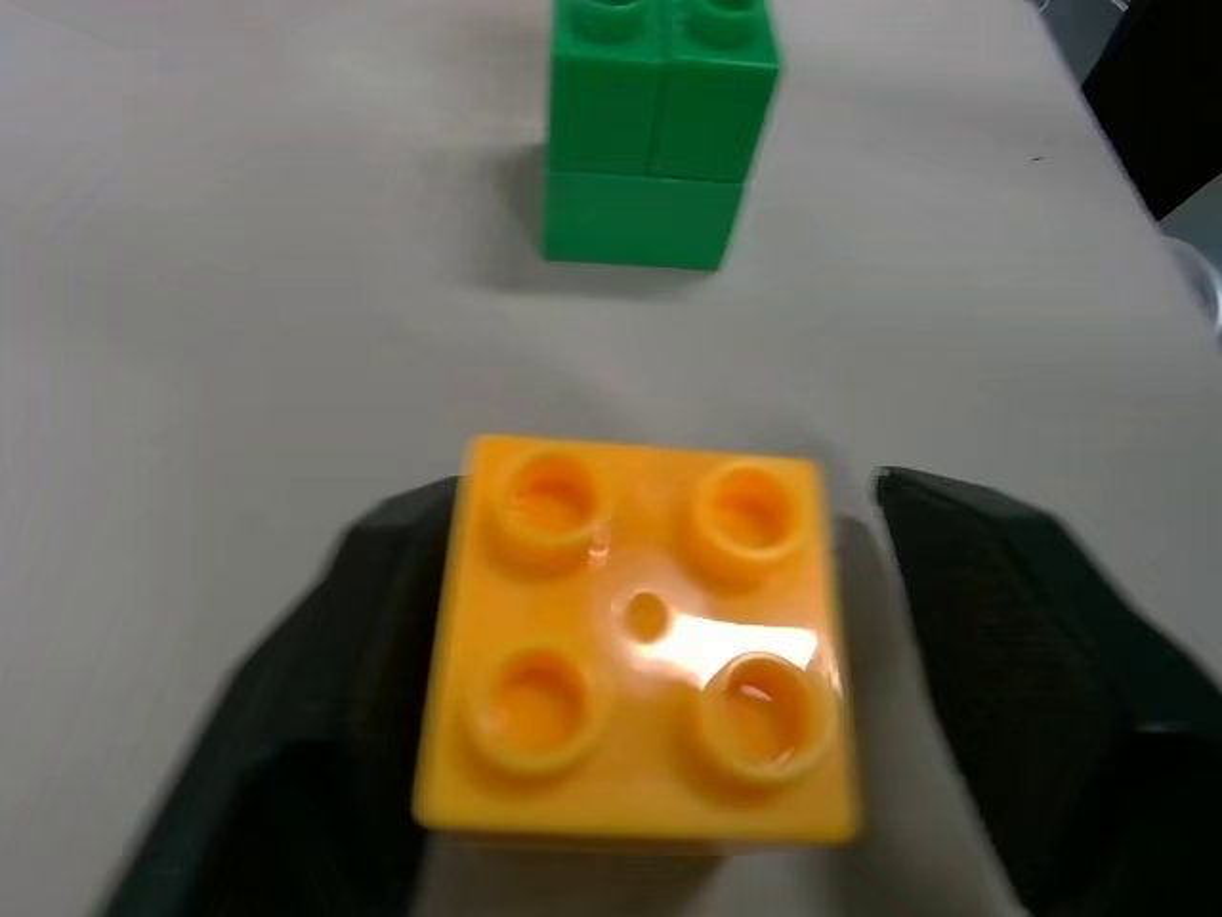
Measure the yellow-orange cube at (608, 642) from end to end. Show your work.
Physical span ≈ 3.7 cm
Endpoints: (439, 631), (844, 659)
Span in the image = √((844 − 439)² + (659 − 631)²) = 406 px
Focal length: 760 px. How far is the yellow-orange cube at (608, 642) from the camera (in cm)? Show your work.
Depth = focal length × physical span ÷ span in the image = 760 × 3.7 ÷ 406 = 6.9 cm
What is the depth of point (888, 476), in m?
0.096
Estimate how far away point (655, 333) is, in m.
0.114
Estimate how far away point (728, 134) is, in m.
0.104
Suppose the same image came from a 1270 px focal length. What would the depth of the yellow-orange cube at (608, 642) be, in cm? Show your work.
Depth = focal length × physical span ÷ span in the image = 1270 × 3.7 ÷ 406 = 11.6 cm
